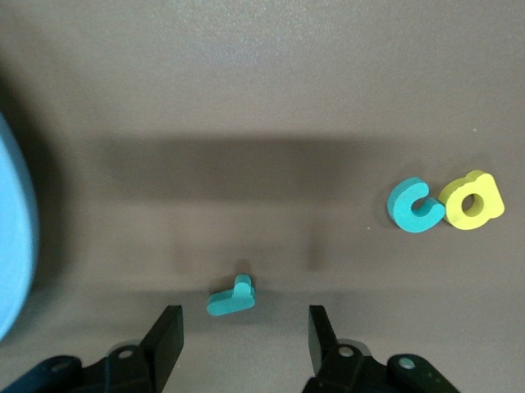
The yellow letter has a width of 0.025 m.
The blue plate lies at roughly 0.120 m from the camera.
